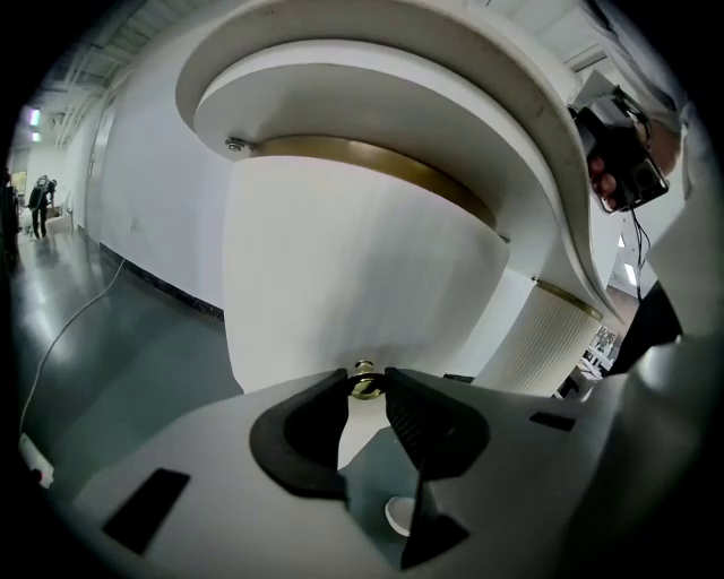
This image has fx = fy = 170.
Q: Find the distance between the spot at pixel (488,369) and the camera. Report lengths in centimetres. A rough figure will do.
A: 66 centimetres
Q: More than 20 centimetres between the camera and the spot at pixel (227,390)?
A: Yes
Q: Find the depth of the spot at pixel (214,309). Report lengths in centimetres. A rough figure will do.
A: 75 centimetres
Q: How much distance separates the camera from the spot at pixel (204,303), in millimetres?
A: 739 millimetres
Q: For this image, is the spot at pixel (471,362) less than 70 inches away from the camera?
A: Yes
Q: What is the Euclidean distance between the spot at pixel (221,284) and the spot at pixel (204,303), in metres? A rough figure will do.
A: 0.21 metres
